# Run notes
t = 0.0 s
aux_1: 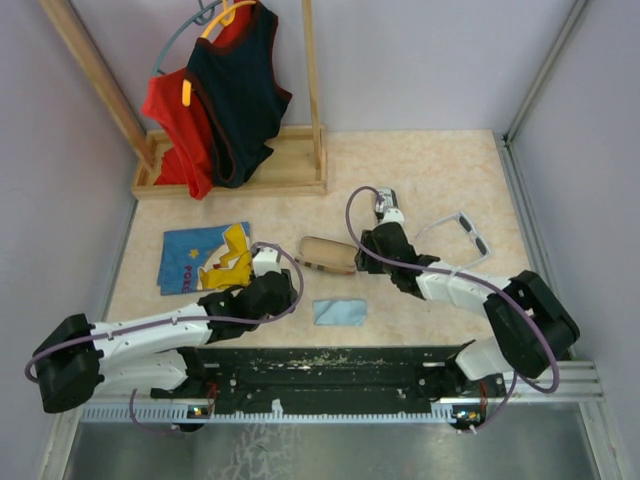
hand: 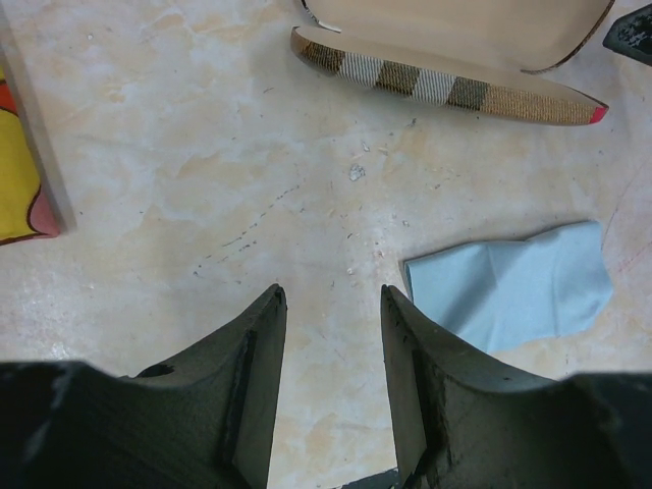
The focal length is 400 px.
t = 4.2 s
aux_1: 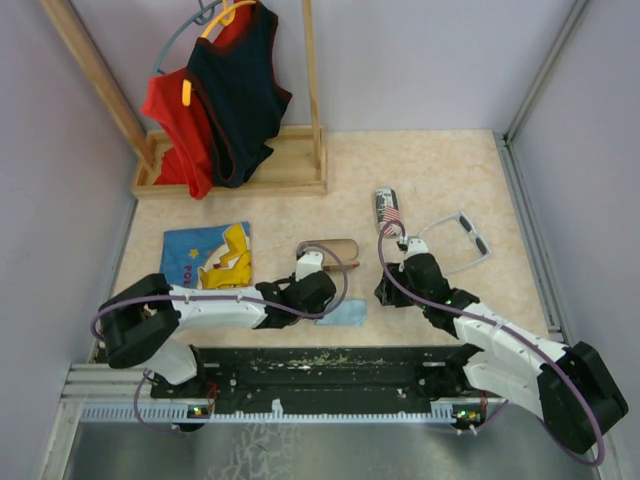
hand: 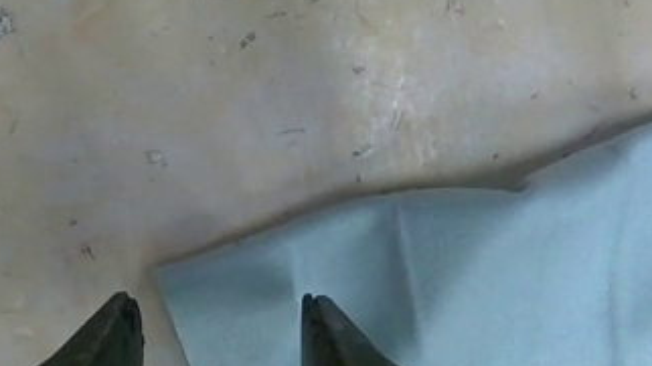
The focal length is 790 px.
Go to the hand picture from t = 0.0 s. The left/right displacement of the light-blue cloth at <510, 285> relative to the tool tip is 100mm right.
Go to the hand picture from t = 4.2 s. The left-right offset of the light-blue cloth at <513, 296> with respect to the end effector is 60mm right.
